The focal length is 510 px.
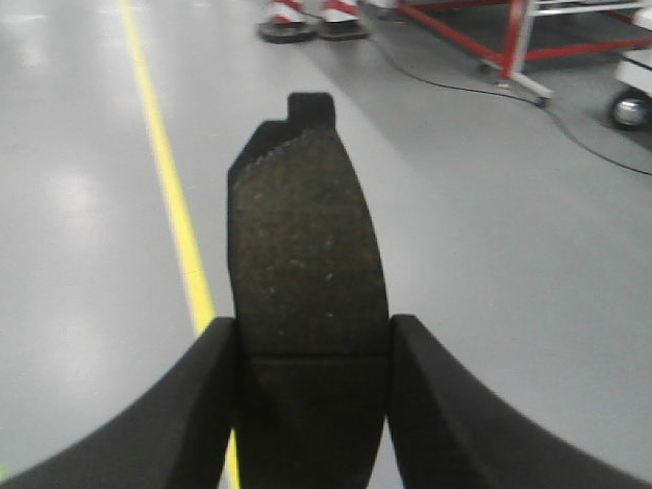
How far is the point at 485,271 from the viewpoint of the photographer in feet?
5.42

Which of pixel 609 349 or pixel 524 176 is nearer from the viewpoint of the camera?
pixel 609 349

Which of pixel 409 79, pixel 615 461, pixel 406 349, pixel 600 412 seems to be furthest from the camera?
pixel 409 79

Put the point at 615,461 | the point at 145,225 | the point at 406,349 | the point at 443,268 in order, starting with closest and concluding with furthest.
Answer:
1. the point at 406,349
2. the point at 615,461
3. the point at 443,268
4. the point at 145,225

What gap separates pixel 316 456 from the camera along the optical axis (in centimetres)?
12.3

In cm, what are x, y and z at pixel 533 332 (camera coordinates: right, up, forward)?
(57.6, -24.2, 145.5)

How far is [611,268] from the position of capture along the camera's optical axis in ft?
5.48

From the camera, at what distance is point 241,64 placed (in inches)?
122.23

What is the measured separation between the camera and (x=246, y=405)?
4.76 inches

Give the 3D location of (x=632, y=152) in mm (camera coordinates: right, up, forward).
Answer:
(1337, 402, 2264)

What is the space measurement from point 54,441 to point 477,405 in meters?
1.31

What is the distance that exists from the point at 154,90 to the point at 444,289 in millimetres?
2010

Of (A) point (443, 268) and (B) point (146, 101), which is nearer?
(A) point (443, 268)

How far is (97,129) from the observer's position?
236.9 centimetres

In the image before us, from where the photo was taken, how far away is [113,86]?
109.79 inches

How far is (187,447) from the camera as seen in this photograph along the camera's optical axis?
0.08 m

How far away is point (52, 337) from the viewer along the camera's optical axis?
1.39m

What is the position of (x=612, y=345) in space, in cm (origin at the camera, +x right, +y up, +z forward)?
(77.2, -27.1, 142.1)

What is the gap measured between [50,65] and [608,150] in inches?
120.95

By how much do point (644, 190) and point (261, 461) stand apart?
2.30 meters

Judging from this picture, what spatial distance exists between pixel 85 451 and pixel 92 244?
179.1cm

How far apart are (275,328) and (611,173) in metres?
2.35

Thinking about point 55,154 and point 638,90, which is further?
point 638,90
